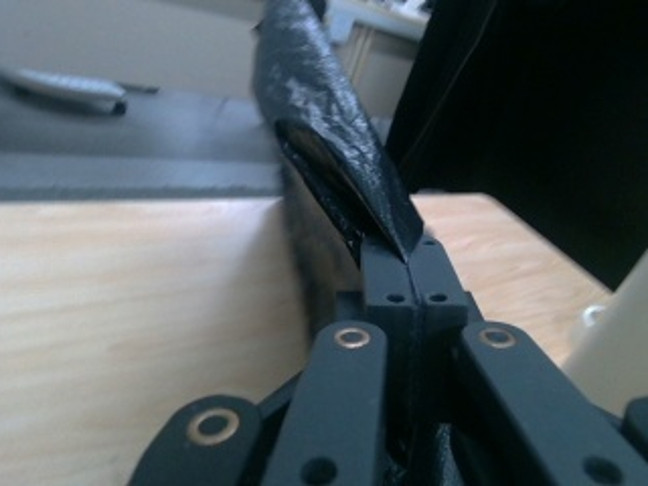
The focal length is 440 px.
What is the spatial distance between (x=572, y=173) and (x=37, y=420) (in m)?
1.47

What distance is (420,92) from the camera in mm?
1562

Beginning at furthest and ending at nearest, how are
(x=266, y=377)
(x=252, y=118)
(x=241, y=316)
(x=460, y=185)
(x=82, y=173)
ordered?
(x=252, y=118)
(x=460, y=185)
(x=82, y=173)
(x=241, y=316)
(x=266, y=377)

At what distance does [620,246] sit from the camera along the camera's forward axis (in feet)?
4.00

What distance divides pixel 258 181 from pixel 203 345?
1497 mm

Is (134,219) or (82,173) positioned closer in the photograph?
(134,219)

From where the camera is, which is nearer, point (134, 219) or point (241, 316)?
point (241, 316)

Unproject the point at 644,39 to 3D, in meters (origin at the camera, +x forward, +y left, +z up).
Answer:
(1.123, -0.867, 0.551)

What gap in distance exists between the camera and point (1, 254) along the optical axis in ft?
1.18

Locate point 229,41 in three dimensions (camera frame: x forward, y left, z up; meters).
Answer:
(1.412, 0.297, 0.640)

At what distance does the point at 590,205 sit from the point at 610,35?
1.611ft

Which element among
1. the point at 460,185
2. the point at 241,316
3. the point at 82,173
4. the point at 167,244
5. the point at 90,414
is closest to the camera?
the point at 90,414

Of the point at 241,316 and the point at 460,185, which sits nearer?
the point at 241,316

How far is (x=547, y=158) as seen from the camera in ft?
4.61

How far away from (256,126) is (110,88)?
0.66 meters

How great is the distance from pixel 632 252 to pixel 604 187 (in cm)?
20.6

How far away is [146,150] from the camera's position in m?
1.72

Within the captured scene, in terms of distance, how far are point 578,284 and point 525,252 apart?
8.6 cm

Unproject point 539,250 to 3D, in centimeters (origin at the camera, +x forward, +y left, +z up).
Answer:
(66.8, -33.9, -1.1)

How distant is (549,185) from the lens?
4.606 ft

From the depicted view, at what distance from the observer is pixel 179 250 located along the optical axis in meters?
0.42

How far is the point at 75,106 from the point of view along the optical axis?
6.000 feet

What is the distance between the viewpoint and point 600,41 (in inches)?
48.47
